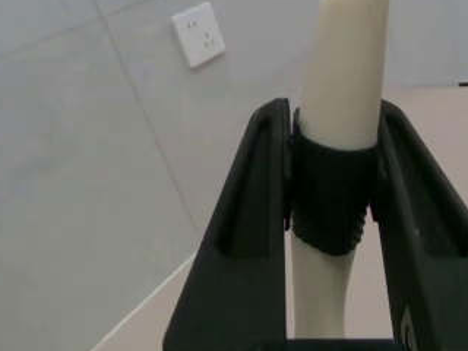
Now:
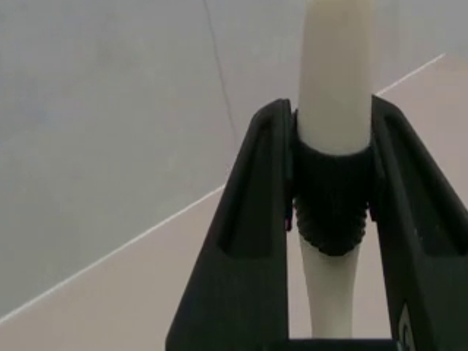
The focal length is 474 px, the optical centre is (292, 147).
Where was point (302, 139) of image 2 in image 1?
on the gripper
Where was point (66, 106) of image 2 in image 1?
[19, 221]
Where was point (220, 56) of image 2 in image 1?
[159, 141]
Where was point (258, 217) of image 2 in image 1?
on the gripper
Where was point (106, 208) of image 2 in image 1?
[73, 310]
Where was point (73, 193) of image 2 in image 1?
[39, 303]
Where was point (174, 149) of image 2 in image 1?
[131, 238]
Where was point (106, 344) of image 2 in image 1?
out of view
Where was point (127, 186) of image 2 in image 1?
[91, 283]
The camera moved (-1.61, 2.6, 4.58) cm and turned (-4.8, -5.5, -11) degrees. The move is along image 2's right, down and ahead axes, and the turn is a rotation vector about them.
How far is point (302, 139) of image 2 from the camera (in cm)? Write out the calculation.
Same point in image 1: it moves with the camera, so can't triangulate
Estimated depth ≈ 10.4 cm
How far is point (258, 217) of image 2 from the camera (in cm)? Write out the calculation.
Same point in image 1: it moves with the camera, so can't triangulate
Estimated depth ≈ 8.6 cm
